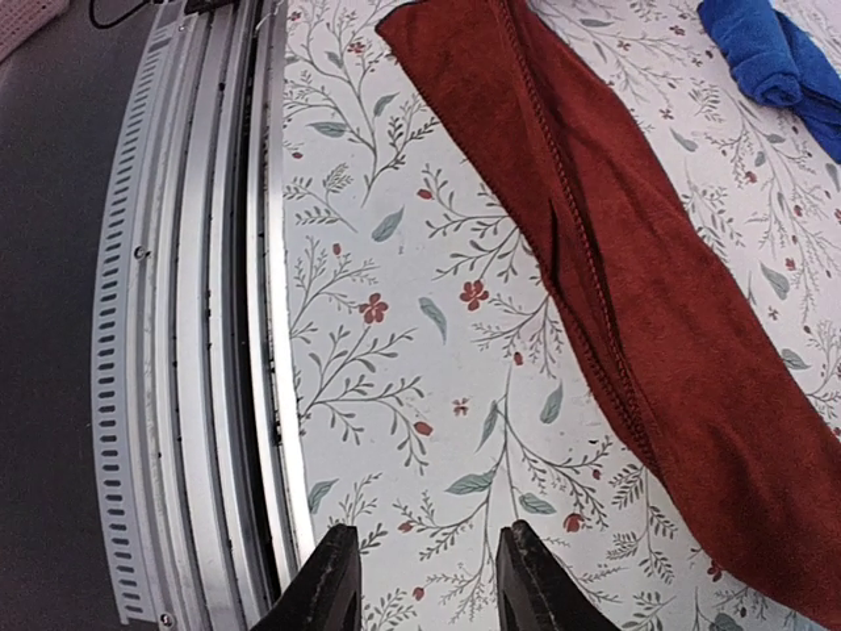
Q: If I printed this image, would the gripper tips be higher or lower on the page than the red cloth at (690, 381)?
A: lower
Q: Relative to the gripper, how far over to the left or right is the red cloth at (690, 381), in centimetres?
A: 16.9 cm to the right
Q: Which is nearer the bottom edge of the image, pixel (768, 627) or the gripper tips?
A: pixel (768, 627)
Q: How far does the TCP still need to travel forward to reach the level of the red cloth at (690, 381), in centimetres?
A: 14.2 cm
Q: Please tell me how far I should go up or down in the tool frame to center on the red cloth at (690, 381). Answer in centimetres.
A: 5.7 cm down
